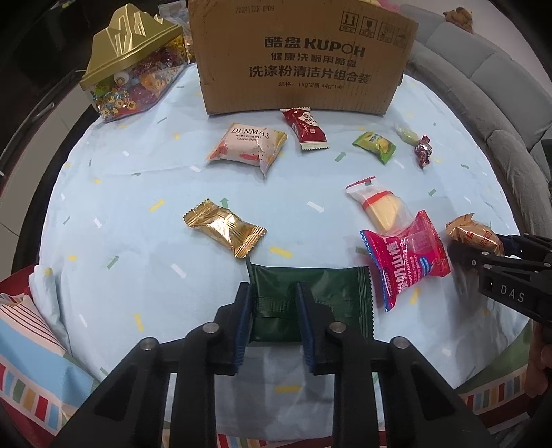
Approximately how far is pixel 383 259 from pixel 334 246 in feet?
0.126

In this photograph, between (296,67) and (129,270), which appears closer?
(129,270)

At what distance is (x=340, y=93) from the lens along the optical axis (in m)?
0.197

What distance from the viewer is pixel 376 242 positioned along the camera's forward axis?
13.0 centimetres

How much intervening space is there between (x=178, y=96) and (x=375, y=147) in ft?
0.910

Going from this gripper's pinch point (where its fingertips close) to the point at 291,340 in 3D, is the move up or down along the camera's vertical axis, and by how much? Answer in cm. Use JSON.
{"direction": "down", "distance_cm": 2.7}

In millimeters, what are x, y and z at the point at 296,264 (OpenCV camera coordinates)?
(16, 21, 146)

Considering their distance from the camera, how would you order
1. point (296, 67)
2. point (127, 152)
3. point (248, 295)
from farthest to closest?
point (127, 152), point (296, 67), point (248, 295)

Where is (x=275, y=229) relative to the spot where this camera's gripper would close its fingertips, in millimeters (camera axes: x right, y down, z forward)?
(1, -38, 26)

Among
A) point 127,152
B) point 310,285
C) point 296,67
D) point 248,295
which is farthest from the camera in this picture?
point 127,152

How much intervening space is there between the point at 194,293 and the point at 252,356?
5.8 cm

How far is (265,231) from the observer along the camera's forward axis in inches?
6.09

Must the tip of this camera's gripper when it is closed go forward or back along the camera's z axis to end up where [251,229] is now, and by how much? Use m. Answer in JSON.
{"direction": "forward", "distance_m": 0.023}

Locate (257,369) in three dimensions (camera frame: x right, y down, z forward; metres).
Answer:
(-0.010, 0.086, 0.115)

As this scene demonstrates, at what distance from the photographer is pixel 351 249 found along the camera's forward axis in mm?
151

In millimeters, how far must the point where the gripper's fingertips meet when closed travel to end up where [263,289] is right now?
11

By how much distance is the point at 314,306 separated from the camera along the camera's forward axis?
93 mm

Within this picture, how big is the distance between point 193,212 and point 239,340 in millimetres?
107

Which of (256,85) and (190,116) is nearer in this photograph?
(256,85)

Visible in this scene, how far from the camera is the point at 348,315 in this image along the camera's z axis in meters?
0.118

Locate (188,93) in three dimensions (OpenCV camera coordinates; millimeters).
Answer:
(-126, -208, 245)

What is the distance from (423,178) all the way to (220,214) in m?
0.211

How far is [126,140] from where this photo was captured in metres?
0.207

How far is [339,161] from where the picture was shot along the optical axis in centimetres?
18.7

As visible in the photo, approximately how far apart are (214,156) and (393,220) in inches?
6.33

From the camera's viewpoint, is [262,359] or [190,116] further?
[190,116]

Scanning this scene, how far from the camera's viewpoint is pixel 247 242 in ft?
0.485
